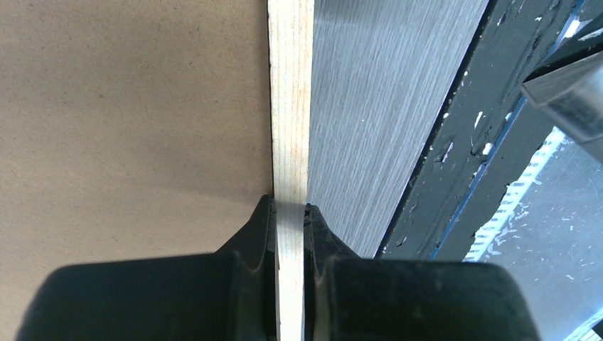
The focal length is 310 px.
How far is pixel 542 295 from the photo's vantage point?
0.432 m

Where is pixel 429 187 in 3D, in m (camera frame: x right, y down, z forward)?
(0.111, 0.015, 0.263)

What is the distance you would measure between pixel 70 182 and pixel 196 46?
11.7 cm

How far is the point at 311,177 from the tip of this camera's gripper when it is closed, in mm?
84

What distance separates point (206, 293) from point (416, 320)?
2.1 centimetres

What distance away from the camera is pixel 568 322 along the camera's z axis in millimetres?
517

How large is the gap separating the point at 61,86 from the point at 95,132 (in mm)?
28

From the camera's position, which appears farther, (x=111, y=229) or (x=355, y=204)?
(x=355, y=204)

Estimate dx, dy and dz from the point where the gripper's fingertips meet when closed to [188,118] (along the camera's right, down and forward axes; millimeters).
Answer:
(-63, -49, 30)

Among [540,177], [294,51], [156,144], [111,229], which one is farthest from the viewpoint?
[540,177]

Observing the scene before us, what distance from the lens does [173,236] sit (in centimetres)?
22.6

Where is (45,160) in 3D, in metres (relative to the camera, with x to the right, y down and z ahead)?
(-0.149, -0.006, 0.177)

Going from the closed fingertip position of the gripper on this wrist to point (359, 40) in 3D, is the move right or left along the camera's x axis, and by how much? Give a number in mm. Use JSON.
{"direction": "right", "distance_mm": 38}

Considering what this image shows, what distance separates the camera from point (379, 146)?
22.8 centimetres

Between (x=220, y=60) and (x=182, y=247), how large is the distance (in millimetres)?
145

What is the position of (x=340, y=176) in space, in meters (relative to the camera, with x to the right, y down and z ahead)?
(0.030, 0.004, 0.237)

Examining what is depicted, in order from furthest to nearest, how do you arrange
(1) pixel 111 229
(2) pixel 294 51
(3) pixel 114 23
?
(1) pixel 111 229 → (3) pixel 114 23 → (2) pixel 294 51

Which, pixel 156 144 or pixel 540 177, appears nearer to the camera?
pixel 156 144

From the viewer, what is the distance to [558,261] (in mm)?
382

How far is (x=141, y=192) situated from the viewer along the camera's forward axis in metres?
0.201

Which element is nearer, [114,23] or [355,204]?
[114,23]

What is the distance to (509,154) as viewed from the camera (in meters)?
0.259

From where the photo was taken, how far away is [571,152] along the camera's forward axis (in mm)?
274

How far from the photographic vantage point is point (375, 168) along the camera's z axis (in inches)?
9.42

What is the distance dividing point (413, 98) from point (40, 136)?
0.229 meters

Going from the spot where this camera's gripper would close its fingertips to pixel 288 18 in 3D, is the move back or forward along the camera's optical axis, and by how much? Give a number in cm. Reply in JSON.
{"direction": "back", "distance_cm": 5.5}

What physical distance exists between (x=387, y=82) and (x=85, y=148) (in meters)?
0.189
